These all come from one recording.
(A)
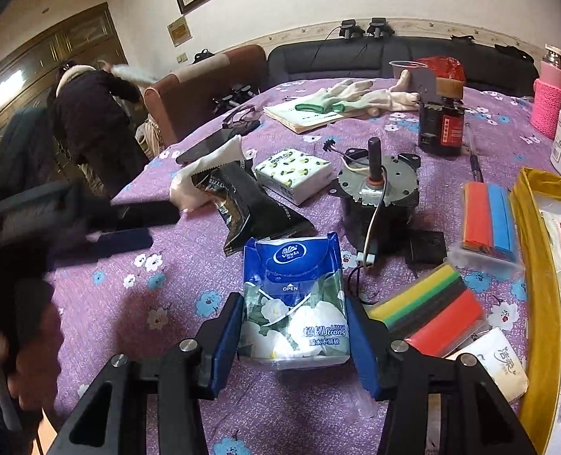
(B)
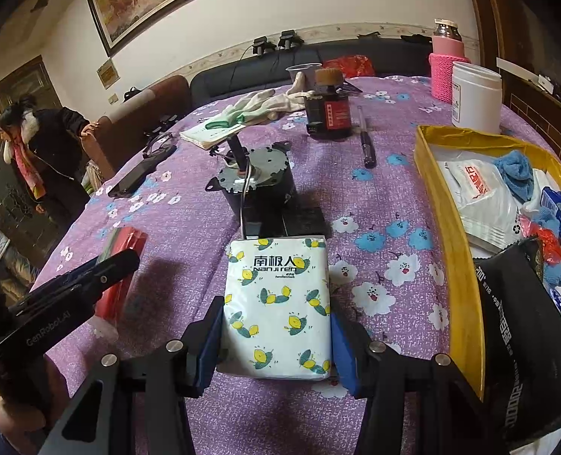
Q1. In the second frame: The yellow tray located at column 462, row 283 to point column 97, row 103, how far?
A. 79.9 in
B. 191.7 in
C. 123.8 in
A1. C.

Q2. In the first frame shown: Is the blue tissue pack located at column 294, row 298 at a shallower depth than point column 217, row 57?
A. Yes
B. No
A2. A.

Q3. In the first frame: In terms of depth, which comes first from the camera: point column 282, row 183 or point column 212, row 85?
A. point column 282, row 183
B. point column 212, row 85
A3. A.

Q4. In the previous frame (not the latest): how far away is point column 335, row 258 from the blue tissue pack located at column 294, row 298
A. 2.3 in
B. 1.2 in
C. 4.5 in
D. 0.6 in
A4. B.

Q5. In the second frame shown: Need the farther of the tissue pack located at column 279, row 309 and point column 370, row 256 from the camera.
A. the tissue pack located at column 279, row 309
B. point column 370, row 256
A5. B.

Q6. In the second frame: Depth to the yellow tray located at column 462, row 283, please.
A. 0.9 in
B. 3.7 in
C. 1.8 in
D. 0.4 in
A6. B.

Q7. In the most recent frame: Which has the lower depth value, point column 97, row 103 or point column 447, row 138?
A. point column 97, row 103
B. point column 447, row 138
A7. B.

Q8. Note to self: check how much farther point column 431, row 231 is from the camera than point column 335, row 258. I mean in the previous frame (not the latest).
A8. 1.1 in.

